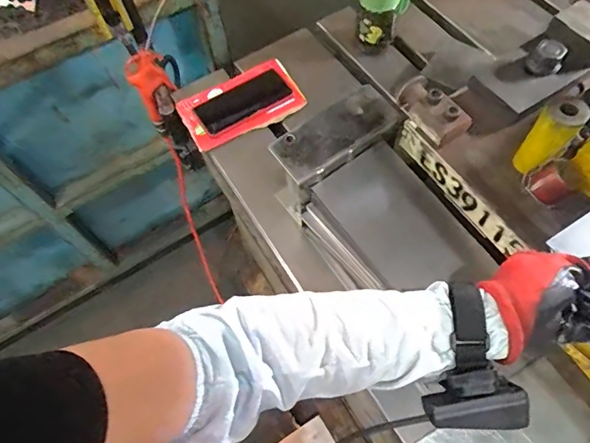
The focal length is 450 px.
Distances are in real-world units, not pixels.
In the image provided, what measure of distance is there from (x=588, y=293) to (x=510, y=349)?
102 mm

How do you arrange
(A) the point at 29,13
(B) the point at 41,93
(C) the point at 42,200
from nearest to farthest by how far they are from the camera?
(B) the point at 41,93 → (C) the point at 42,200 → (A) the point at 29,13

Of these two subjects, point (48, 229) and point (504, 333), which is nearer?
point (504, 333)

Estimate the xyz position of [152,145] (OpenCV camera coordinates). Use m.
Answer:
(-0.394, -0.209, 1.239)

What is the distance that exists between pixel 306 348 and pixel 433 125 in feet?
1.096

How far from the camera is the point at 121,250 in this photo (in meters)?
1.662

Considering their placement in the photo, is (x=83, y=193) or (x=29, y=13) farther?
(x=29, y=13)

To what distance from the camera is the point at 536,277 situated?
1.145 feet

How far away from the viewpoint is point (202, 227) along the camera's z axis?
172.5 centimetres

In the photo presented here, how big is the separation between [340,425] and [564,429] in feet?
2.555

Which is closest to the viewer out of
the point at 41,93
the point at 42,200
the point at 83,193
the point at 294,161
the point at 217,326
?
the point at 217,326

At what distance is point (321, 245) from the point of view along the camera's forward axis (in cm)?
63.8

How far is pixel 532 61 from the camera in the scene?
0.576 m

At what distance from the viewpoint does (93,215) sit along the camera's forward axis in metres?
1.388

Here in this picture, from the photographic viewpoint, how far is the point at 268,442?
127.0 centimetres

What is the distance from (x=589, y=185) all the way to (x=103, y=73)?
3.107 ft

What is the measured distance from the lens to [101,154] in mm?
1197

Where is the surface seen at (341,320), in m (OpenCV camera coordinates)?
(0.035, 0.073, 0.333)

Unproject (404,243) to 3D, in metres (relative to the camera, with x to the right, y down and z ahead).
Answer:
(0.144, 0.029, 0.589)

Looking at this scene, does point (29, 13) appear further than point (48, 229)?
Yes

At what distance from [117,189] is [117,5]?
0.722 metres

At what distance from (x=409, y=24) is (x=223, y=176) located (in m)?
0.431

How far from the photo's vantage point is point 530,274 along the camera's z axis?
0.351 meters
